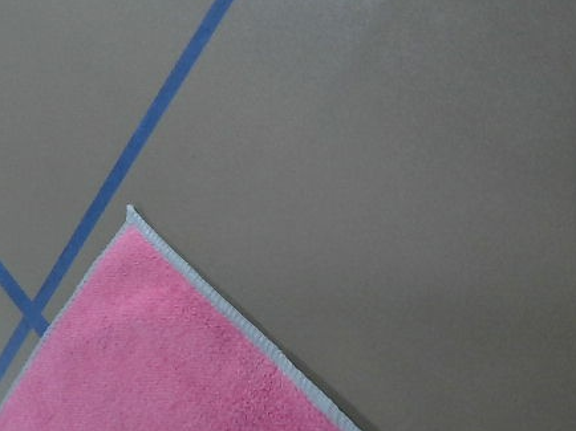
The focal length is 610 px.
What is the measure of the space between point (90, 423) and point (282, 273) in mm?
133

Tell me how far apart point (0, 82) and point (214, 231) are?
7.68 inches

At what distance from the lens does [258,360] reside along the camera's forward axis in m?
0.270

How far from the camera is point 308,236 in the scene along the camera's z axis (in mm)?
270

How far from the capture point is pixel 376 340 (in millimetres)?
250

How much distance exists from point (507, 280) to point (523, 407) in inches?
1.81

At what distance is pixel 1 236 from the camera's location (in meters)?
0.364

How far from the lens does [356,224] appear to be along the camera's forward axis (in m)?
0.260

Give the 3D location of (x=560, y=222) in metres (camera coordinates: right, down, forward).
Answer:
(0.097, 0.003, 0.225)

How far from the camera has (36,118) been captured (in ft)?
1.189

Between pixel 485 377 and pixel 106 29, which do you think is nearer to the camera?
pixel 485 377

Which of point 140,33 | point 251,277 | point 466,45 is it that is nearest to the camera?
point 466,45

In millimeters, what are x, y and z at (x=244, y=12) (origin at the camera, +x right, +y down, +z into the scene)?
(-21, -99, 301)

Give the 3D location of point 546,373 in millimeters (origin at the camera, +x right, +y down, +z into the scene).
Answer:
(91, 56, 220)

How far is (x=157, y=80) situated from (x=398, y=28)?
12.9cm

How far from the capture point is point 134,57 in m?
0.332

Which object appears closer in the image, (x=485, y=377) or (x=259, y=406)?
(x=485, y=377)

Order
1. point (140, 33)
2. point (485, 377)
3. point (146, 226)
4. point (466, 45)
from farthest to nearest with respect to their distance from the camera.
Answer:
point (140, 33) → point (146, 226) → point (466, 45) → point (485, 377)

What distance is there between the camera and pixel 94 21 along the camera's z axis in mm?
349

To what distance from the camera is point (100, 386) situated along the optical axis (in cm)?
30.8

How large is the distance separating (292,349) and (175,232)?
0.281ft

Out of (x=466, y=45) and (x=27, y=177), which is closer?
(x=466, y=45)

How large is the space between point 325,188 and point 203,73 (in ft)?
0.303
